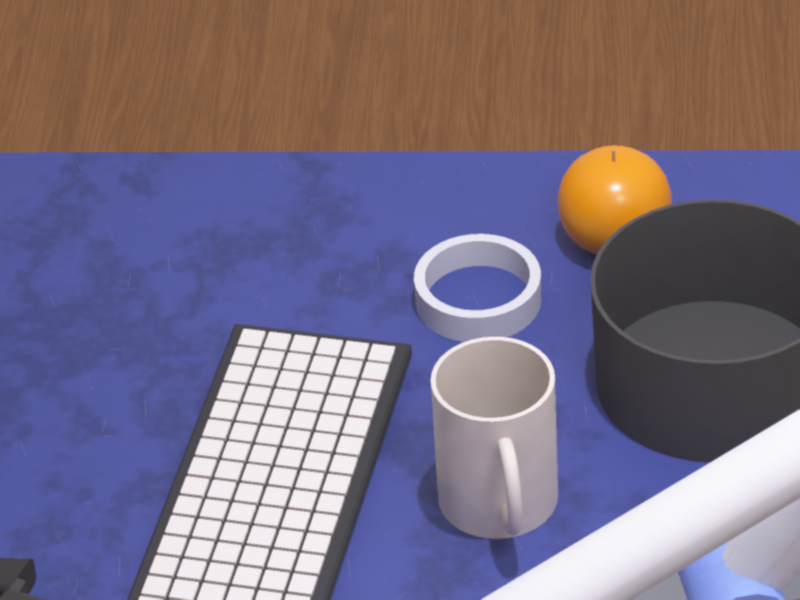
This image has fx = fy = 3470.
Question: quick check: the mug at pixel (495,437) or pixel (313,173) closer to cam?
Answer: mug at pixel (495,437)

Question: Report the depth value at pixel (85,332). Give it in cm. Number only.
Answer: 251

Question: please estimate depth for pixel (554,438)
Give it in cm. Number only.
Answer: 231

Question: Pixel (379,399) and the mug at pixel (495,437): distance, in cm? Number only.
Answer: 17

Question: At what distance from the camera does pixel (695,424) appear, in cm? Number only.
Answer: 235

Question: Pixel (632,263) is less than 100cm from camera, true?
Answer: No.

